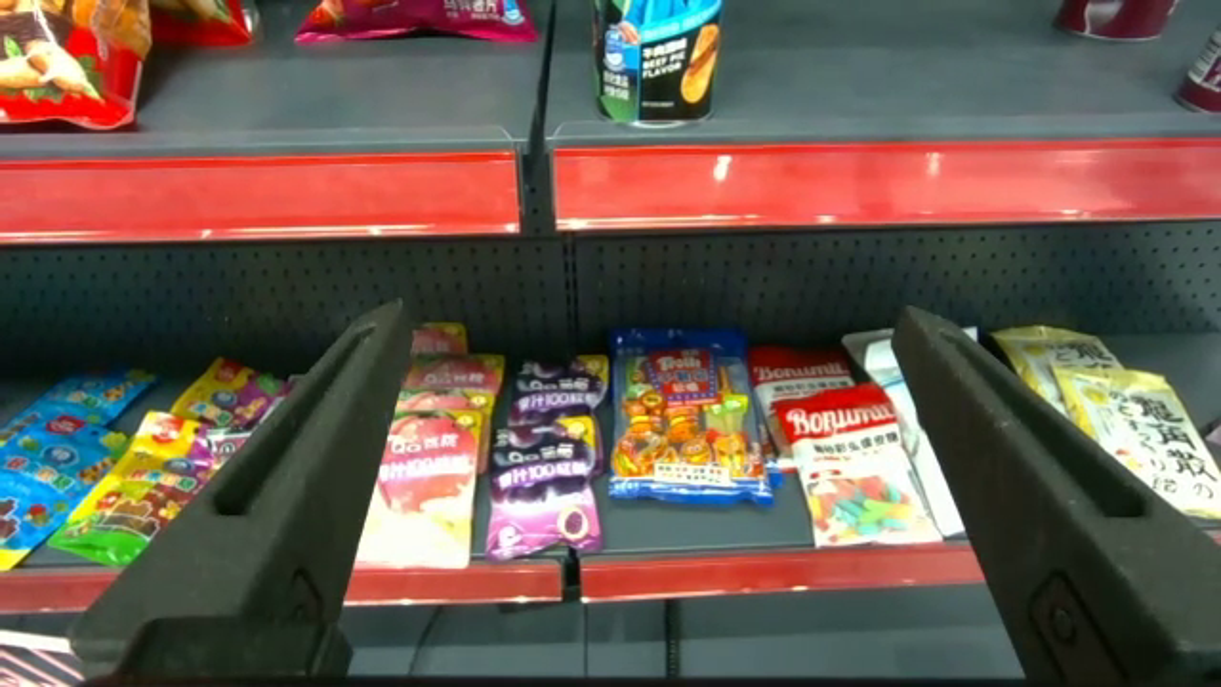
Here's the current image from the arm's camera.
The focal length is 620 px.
snack packets in view:
yes
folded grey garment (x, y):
not found
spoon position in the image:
not in this picture
